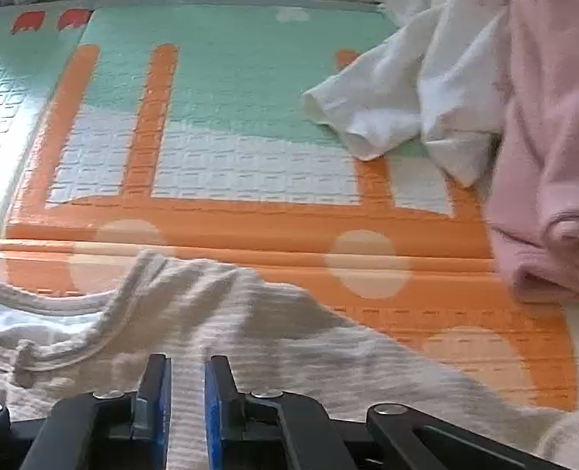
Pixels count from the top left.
Q1. Not the pixel distance, the real one: how far is point (525,214) from point (385,413)?
A1. around 250 millimeters

Q2. How far does point (168,120) lie from the point of view of this shot?
A2. around 386 millimeters

Q3. How far is it from point (156,310) over to point (155,246)?
A3. around 74 millimeters

Q4. what's the real distance point (168,120) to point (544,177)
A4. around 249 millimeters

Q5. Work out how far point (155,246) is from the camera's viewpoint.
A5. around 316 millimeters

Q6. Less than 470 millimeters from the camera: is that where point (156,310) is? (Y/N)
A6. Y

Q7. What depth does the camera see point (340,111) at?
A7. around 374 millimeters

Q8. Which of these two is further from the camera: point (385,413), point (544,177)?
A8. point (544,177)

